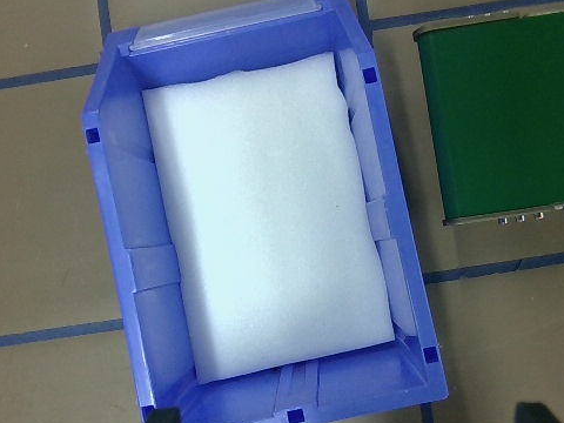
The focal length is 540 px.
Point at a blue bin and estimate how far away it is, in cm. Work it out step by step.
Location: (398, 374)
Opposite edges: (110, 251), (402, 188)
Apparent span = √((402 - 110)² + (251 - 188)²) = 299 px
Actual span ≈ 20.1 cm
Depth = focal length · actual span / apparent span = 540 · 20.1 / 299 = 36.3 cm
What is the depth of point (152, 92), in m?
0.472
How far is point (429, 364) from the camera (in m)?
0.353
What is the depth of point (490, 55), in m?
0.427
